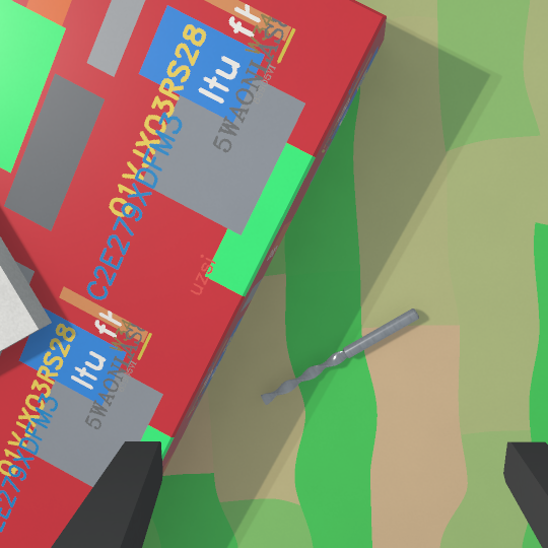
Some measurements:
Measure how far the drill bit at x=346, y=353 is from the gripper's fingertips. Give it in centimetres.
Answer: 7.6 centimetres
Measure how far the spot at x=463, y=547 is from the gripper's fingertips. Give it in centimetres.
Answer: 11.3 centimetres
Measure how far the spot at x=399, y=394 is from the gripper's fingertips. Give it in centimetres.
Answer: 8.3 centimetres
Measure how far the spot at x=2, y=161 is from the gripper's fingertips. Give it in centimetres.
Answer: 12.2 centimetres
